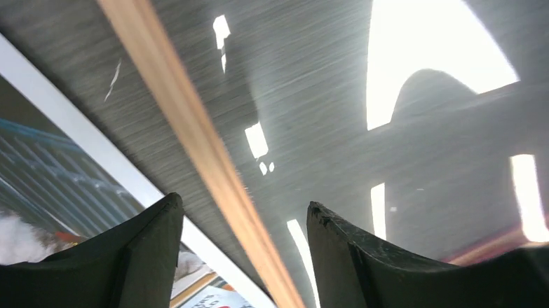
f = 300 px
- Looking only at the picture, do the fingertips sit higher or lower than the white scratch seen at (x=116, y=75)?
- lower
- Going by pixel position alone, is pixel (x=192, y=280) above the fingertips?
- no
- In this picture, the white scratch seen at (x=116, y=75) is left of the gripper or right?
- left
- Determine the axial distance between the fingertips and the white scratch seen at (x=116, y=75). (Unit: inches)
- ~2.9 in
